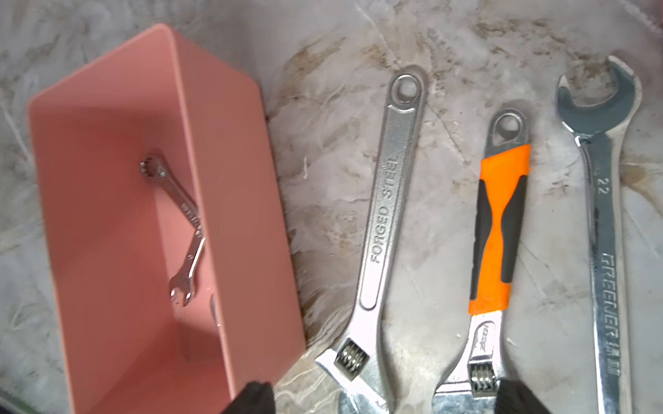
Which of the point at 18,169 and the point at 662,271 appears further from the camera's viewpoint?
the point at 18,169

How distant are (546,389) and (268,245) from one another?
0.668 ft

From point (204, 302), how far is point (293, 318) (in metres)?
0.101

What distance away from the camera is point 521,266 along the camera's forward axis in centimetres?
21.0

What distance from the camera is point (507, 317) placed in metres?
0.216

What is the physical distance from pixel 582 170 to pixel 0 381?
0.689 meters

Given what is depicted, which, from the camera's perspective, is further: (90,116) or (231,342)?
(90,116)

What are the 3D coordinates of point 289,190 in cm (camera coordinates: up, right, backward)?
(1.3, -3.1, -29.4)

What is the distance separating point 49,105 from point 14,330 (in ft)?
1.133

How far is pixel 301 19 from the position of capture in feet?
0.917

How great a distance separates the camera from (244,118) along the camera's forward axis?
27.1cm

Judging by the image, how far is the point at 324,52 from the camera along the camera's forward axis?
10.70 inches

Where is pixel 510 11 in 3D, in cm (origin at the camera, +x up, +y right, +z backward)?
(11.3, 11.1, -20.4)

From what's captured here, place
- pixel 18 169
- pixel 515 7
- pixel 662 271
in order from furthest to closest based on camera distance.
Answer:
pixel 18 169 → pixel 515 7 → pixel 662 271

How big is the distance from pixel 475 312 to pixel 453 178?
8.1 cm

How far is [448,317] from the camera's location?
23.5cm

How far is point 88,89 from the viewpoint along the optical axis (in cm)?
28.6

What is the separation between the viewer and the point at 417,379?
249 millimetres

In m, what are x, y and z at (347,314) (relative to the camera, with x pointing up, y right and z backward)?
(-0.076, 0.014, -0.274)

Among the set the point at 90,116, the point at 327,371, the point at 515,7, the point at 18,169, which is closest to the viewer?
the point at 515,7

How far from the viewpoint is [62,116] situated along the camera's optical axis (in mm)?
304

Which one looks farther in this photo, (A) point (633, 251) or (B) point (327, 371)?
(B) point (327, 371)

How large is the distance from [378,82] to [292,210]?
11.4 cm
